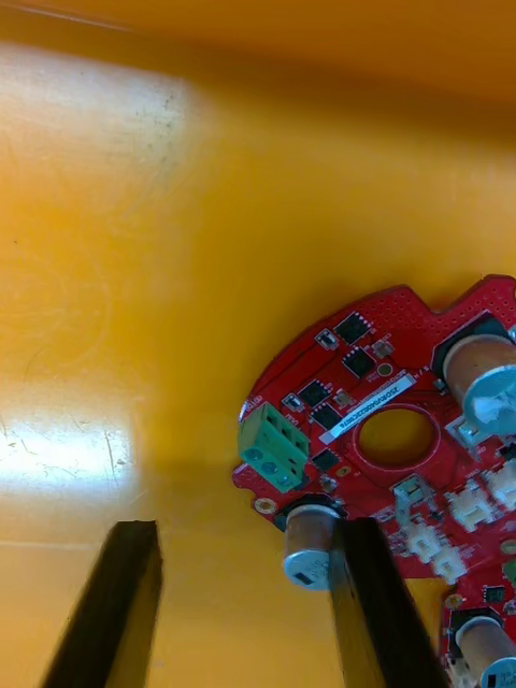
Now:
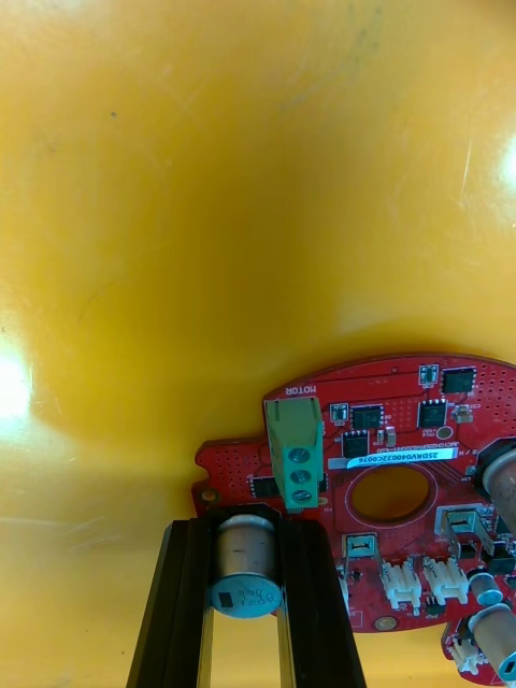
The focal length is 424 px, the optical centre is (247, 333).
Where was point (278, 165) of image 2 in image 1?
[139, 253]
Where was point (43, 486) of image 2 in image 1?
[34, 513]
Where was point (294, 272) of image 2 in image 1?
[175, 325]
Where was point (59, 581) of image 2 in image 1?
[64, 599]
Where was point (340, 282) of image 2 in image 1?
[214, 327]
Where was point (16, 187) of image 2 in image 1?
out of view
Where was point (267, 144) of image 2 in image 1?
[126, 241]
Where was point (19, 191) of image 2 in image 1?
out of view
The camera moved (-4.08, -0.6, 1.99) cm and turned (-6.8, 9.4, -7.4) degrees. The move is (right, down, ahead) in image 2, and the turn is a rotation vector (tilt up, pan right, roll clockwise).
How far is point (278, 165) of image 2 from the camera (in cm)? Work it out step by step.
Same point in image 1: (139, 253)
Lens distortion: small
With the camera's turn undone = (139, 253) rotated by (6.8, -9.4, 7.4) degrees = (72, 174)
Shift in x = 72 − 278 = -206 px
Pixels from centre = 72 − 247 = -175 px
Depth = (focal length × move right − pixels from centre × move ahead) / shift = (424 × (-4.08) − (-175) × 1.99) / (-206) = (-1729.92 − (-348.25)) / (-206) = -1381.67 / (-206) = 6.7 cm
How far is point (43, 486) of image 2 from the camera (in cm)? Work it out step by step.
Same point in image 1: (34, 513)
Lens distortion: small
With the camera's turn undone = (34, 513) rotated by (6.8, -9.4, 7.4) degrees = (-71, 437)
Shift in x = -71 − 43 = -114 px
Pixels from centre = -71 − 247 = -318 px
Depth = (focal length × move right − pixels from centre × move ahead) / shift = (424 × (-4.08) − (-318) × 1.99) / (-114) = (-1729.92 − (-632.82)) / (-114) = -1097.1 / (-114) = 9.6 cm
